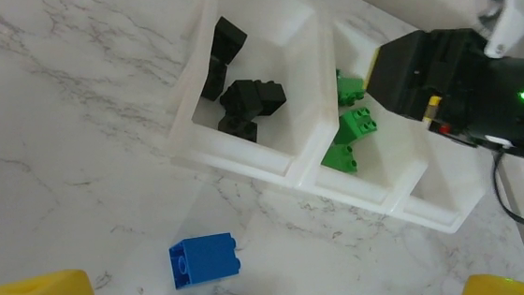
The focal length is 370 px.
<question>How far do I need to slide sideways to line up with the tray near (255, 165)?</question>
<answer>0.019 m to the left</answer>
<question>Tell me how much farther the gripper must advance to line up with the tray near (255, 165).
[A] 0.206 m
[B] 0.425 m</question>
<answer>[A] 0.206 m</answer>
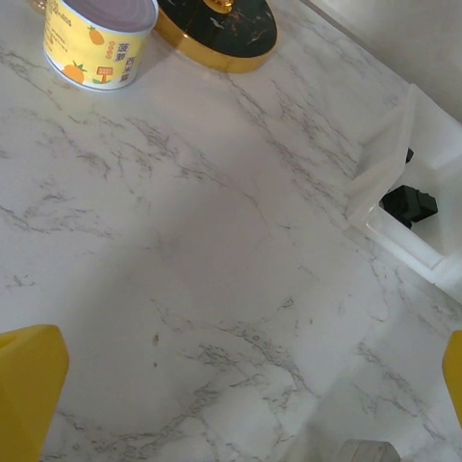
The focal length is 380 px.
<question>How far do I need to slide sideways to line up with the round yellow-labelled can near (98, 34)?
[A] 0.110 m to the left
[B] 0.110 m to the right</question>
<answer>[A] 0.110 m to the left</answer>
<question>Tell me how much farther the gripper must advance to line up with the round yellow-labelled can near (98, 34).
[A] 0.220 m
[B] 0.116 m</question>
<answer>[A] 0.220 m</answer>
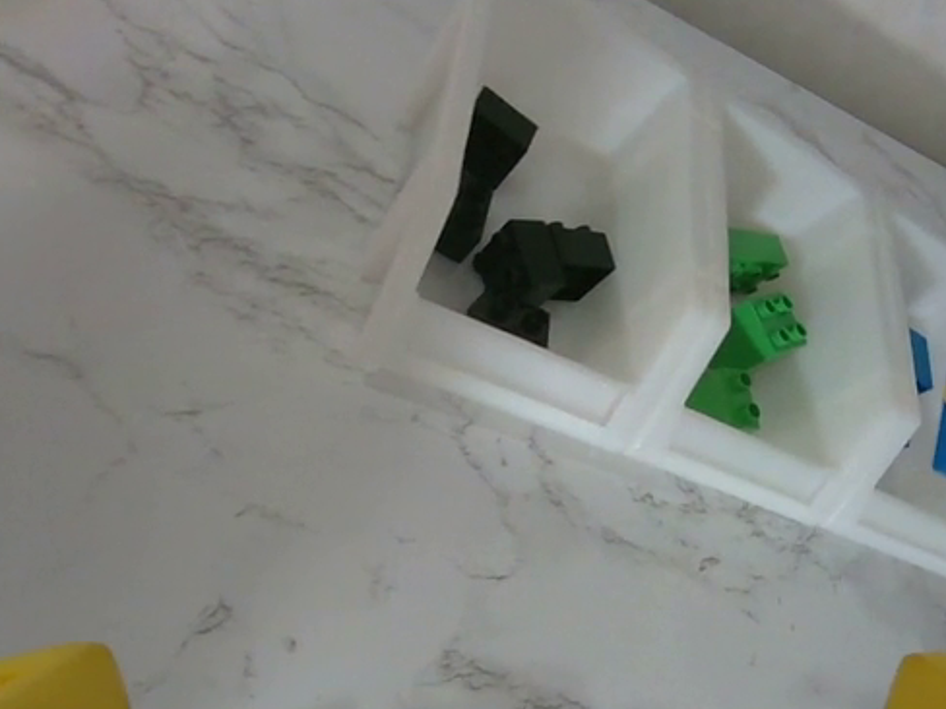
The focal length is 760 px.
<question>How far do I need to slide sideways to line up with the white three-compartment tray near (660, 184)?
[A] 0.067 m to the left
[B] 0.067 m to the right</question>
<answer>[B] 0.067 m to the right</answer>
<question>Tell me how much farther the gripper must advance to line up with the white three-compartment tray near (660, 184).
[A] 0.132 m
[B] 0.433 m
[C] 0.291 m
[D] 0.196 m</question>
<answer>[C] 0.291 m</answer>
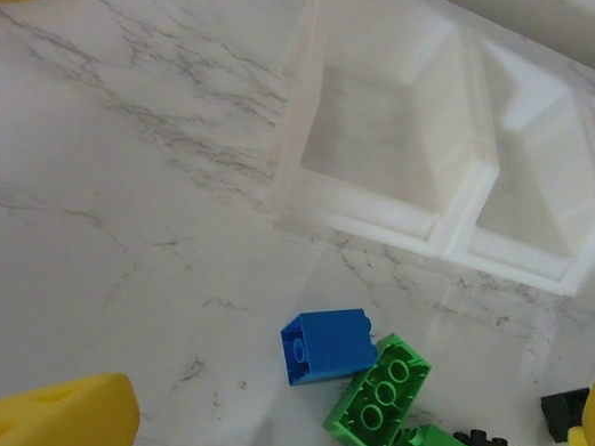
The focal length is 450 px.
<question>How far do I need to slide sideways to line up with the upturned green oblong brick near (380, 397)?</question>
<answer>0.011 m to the right</answer>
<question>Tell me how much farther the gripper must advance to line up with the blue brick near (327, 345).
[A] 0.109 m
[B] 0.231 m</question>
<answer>[A] 0.109 m</answer>
